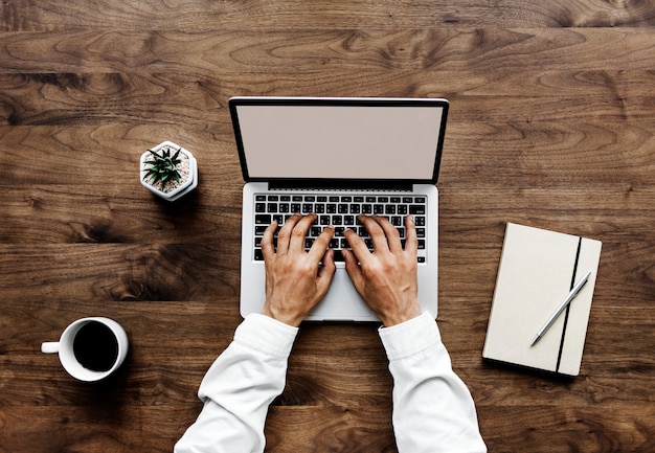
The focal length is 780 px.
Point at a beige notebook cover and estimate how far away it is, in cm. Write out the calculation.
Pixel: (540, 297)
Endpoints: (531, 366), (551, 231)
Span in the image = √((551 - 531)² + (366 - 231)²) = 136 px
True span ≈ 21.4 cm
Distance from the camera = focal length × true span / span in the image = 780 × 21.4 / 136 = 122.7 cm
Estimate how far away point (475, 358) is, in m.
1.225
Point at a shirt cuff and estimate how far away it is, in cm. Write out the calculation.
Pixel: (266, 335)
Endpoints: (236, 327), (293, 341)
Span in the image = √((293 - 236)² + (341 - 327)²) = 59 px
True span ≈ 8.8 cm
Distance from the camera = focal length × true span / span in the image = 780 × 8.8 / 59 = 116.3 cm
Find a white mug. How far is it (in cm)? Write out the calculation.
Pixel: (90, 348)
Endpoints: (42, 352), (128, 342)
Span in the image = √((128 - 42)² + (352 - 342)²) = 87 px
True span ≈ 13.3 cm
Distance from the camera = focal length × true span / span in the image = 780 × 13.3 / 87 = 119.2 cm
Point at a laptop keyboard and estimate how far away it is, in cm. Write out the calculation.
Pixel: (340, 216)
Endpoints: (254, 216), (426, 216)
Span in the image = 426 - 254 = 172 px
True span ≈ 27.1 cm
Distance from the camera = focal length × true span / span in the image = 780 × 27.1 / 172 = 122.9 cm
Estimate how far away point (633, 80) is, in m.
1.275
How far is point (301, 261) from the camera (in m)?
1.207
